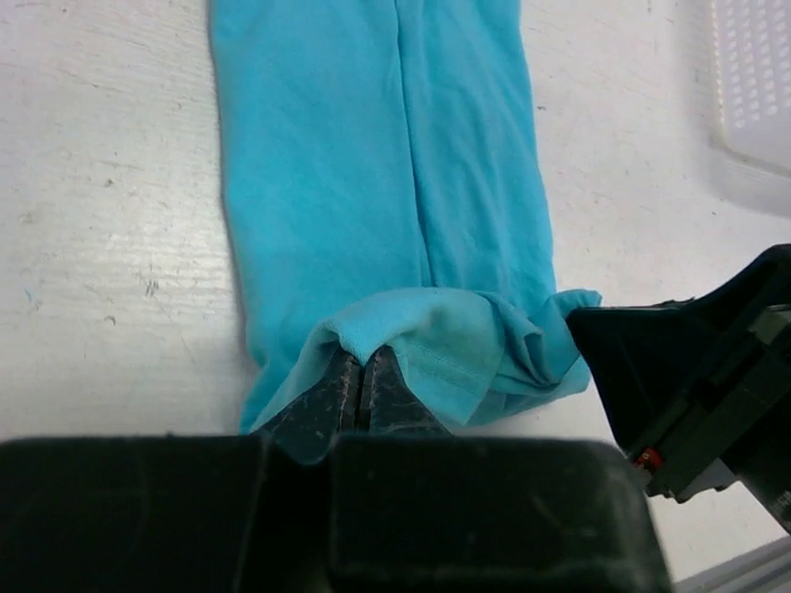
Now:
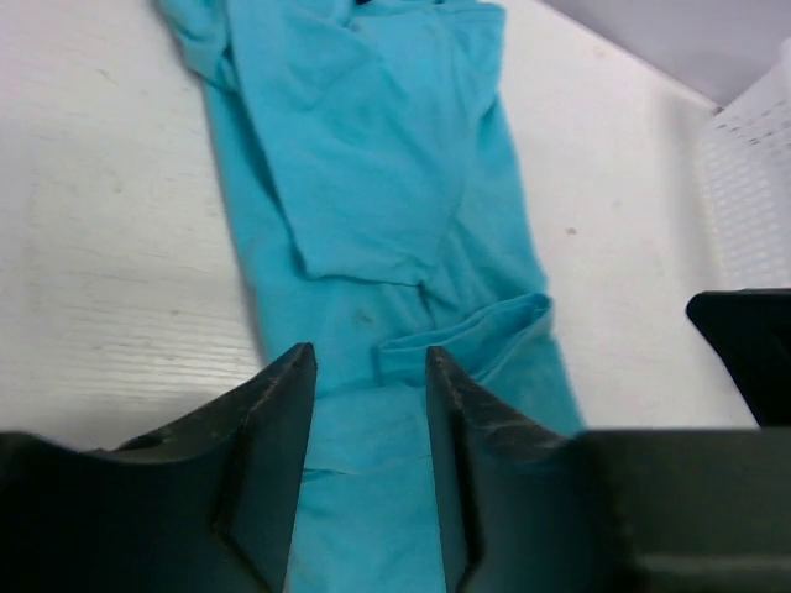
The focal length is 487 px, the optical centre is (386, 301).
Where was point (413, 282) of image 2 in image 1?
out of view
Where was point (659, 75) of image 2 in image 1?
out of view
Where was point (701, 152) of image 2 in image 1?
out of view
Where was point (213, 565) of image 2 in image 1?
on the gripper
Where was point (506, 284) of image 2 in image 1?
out of view
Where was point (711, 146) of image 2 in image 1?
out of view
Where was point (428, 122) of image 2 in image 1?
out of view
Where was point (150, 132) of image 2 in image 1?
out of view
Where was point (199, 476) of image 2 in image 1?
on the gripper
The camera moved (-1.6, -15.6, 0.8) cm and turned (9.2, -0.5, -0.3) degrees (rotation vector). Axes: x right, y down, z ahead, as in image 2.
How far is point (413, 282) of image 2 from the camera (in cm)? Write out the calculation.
In image 1: out of view, so can't triangulate
Depth ~ 28.1 cm
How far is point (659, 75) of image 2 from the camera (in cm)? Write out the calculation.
In image 1: out of view, so can't triangulate
Depth ~ 51.1 cm
